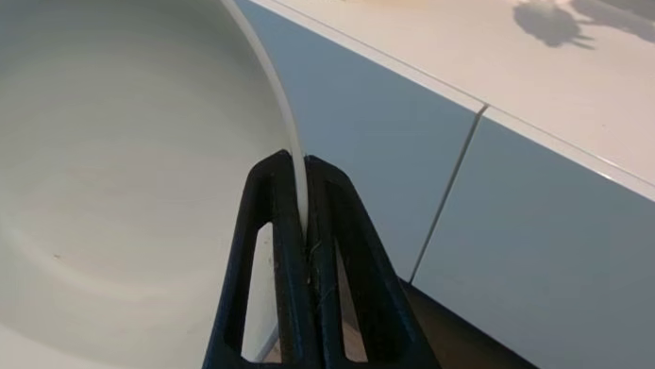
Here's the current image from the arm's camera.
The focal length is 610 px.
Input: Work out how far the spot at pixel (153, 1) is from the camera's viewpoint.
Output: Around 147 mm.
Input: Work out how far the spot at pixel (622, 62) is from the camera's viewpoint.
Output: Around 717 mm.
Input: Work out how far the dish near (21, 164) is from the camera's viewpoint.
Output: Around 168 mm.
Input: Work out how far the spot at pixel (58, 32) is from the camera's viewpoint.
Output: Around 154 mm.
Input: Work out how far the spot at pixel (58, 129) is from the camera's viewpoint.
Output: Around 166 mm.
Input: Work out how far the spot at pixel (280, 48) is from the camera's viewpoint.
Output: Around 728 mm.
